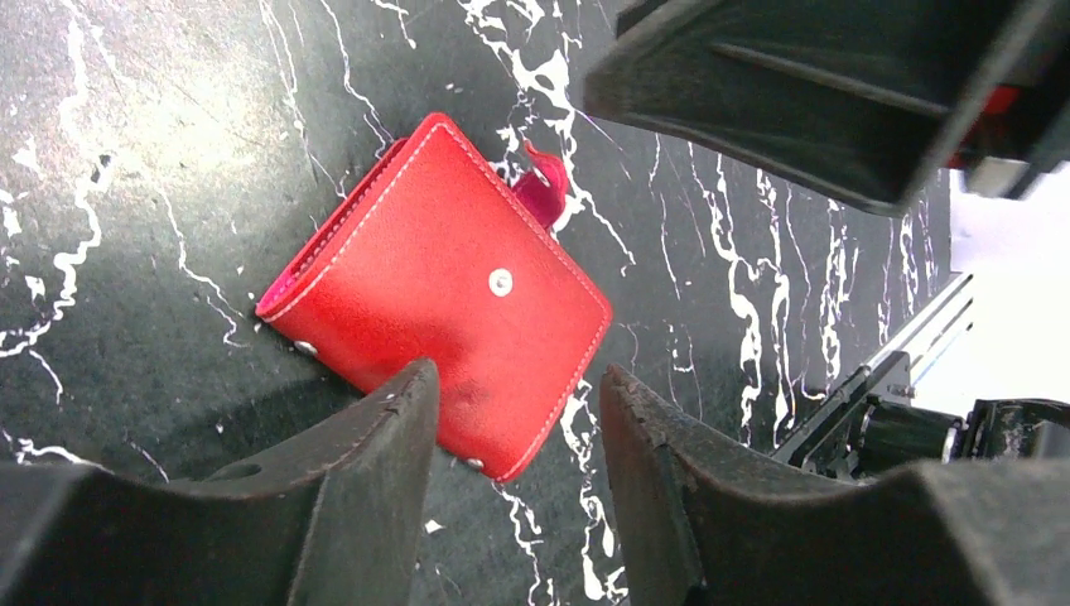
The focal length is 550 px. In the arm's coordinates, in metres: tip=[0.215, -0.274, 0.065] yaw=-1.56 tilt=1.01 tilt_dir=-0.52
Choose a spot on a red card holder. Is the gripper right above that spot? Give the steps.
Red card holder: at (433, 274)
Where the gripper would land: (457, 359)
Gap right in the image ≈ -0.009 m
Gap up in the image ≈ 0.027 m
Image right, in the arm's axes = (cos(yaw), sin(yaw)) = (cos(-1.56), sin(-1.56)) = (0.011, -1.000)
Image up, in the arm's axes = (-sin(yaw), cos(yaw)) = (1.000, 0.011)
Move = gap right · image right + gap up · image up = -0.009 · (0.011, -1.000) + 0.027 · (1.000, 0.011) = (0.027, 0.009) m
Goal = tip + move = (0.215, -0.274) + (0.027, 0.009) = (0.242, -0.265) m
Distance to move = √(0.027² + 0.009²) = 0.028 m
Lined up (within 0.02 m)? 0.028 ≥ 0.02, so no
